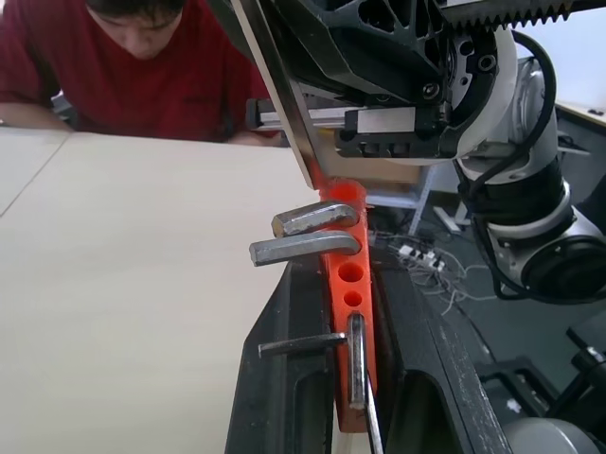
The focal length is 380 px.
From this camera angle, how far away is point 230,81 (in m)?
0.812

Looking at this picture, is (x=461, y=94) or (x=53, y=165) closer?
(x=461, y=94)

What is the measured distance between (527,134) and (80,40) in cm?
80.6

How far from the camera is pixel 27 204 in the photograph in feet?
1.311

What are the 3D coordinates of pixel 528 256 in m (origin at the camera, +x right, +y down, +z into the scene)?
(0.162, 0.019, 0.268)

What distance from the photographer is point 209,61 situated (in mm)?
778

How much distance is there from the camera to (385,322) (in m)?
0.066

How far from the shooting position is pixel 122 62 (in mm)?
739

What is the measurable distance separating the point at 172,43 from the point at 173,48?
0.011 meters

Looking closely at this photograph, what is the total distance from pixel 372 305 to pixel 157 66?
2.722 feet

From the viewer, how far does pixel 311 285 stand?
0.074 meters

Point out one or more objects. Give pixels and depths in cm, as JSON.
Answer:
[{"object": "holder", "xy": [350, 285], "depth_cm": 7.0}]

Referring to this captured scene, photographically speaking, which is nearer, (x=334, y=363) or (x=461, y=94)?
(x=334, y=363)

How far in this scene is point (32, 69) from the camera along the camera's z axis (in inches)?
29.63

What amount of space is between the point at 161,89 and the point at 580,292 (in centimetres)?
80.0

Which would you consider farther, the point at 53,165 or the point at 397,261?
the point at 53,165

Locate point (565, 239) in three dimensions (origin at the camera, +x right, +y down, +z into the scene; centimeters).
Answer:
(17.9, 0.7, 25.3)

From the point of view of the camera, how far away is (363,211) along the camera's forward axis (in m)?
0.077
